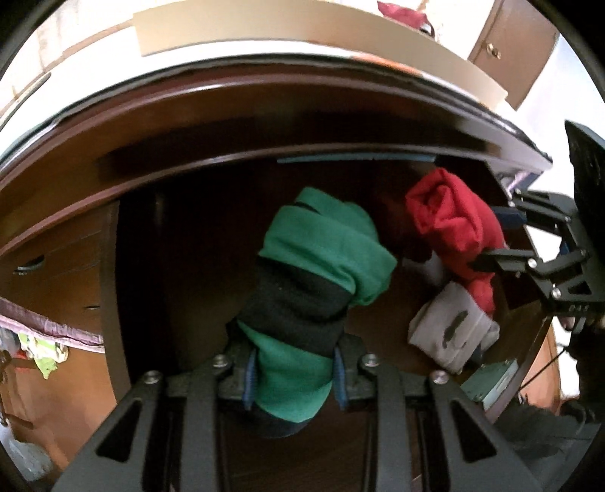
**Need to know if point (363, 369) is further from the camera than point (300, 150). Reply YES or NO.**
NO

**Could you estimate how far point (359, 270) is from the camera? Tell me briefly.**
About 9.1 centimeters from the camera.

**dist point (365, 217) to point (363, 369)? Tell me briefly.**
Close to 6.7 centimeters.

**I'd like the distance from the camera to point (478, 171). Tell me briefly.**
23.1 centimeters, roughly.

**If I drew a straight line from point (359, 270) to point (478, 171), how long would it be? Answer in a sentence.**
My estimate is 29.8 centimeters.

